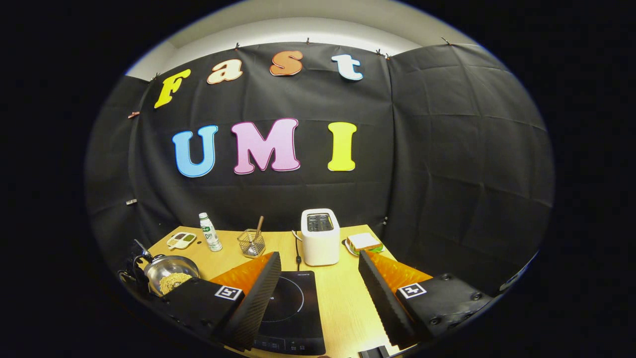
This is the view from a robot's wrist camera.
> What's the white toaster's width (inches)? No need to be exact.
5 inches or so.
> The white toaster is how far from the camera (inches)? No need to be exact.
I'd estimate 22 inches.
